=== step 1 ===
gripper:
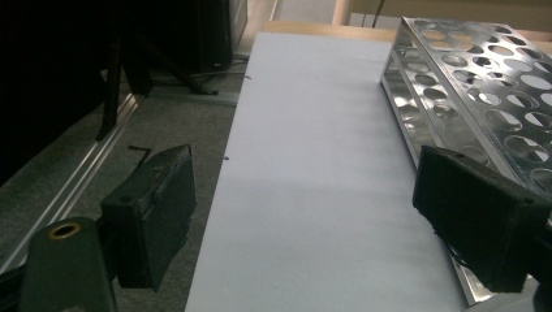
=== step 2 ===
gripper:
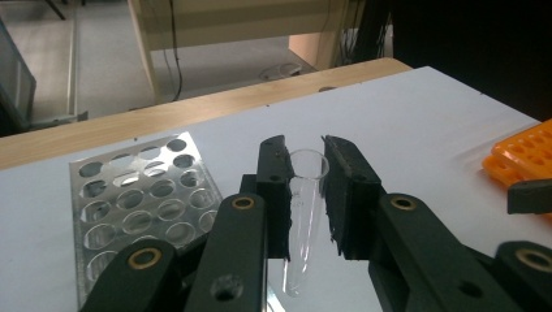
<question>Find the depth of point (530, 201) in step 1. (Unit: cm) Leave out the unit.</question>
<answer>6.5</answer>
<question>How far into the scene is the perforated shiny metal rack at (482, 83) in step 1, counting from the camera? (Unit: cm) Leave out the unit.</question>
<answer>18.7</answer>
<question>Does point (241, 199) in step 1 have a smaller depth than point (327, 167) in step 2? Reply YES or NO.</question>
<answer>NO</answer>
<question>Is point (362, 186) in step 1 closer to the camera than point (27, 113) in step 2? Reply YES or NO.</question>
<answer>YES</answer>
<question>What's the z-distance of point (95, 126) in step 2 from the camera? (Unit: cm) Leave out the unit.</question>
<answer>42.1</answer>
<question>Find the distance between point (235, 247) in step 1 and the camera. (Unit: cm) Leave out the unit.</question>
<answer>17.5</answer>
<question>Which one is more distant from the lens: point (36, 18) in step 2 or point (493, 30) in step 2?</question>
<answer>point (36, 18) in step 2</answer>
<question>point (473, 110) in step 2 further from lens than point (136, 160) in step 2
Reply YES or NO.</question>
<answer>YES</answer>
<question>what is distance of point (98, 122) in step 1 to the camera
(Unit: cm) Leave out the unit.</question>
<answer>124.5</answer>
